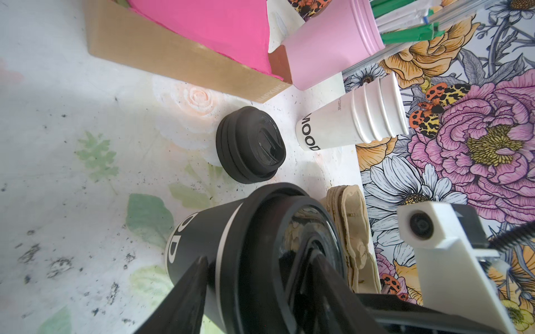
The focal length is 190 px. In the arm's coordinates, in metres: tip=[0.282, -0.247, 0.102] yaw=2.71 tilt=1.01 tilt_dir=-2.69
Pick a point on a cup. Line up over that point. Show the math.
Cup: pixel (363, 117)
Spot straight below the gripper: (261, 267)
Gap right in the picture ≈ 0.204 m
Gap up in the picture ≈ 0.148 m
Picture right, in the arm's axes = (cos(yaw), sin(yaw)) = (cos(2.71), sin(2.71)) = (-0.908, 0.418)
Picture up, in the arm's axes = (-sin(yaw), cos(yaw)) = (-0.418, -0.908)
Move = gap right · picture right + gap up · picture up = 0.204 · (-0.908, 0.418) + 0.148 · (-0.418, -0.908) = (-0.247, -0.049) m
Goal = tip + move = (0.282, -0.247) + (-0.247, -0.049) = (0.035, -0.296) m
Length of the move = √((-0.247)² + (-0.049)²) = 0.252 m
Lined up before the move (within 0.02 m)? 0.252 ≥ 0.02, so no
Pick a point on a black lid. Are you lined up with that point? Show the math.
Black lid: pixel (249, 144)
Spot straight below the gripper: (261, 267)
Gap right in the picture ≈ 0.050 m (measured in the arm's xy plane; from this camera angle, the point appears left of the landing spot)
Gap up in the picture ≈ 0.090 m
Picture right, in the arm's axes = (cos(yaw), sin(yaw)) = (cos(2.71), sin(2.71)) = (-0.908, 0.418)
Picture up, in the arm's axes = (-sin(yaw), cos(yaw)) = (-0.418, -0.908)
Move = gap right · picture right + gap up · picture up = 0.050 · (-0.908, 0.418) + 0.090 · (-0.418, -0.908) = (-0.083, -0.061) m
Goal = tip + move = (0.282, -0.247) + (-0.083, -0.061) = (0.199, -0.308) m
Length of the move = √((-0.083)² + (-0.061)²) = 0.103 m
Lined up (within 0.02 m)? 0.103 ≥ 0.02, so no
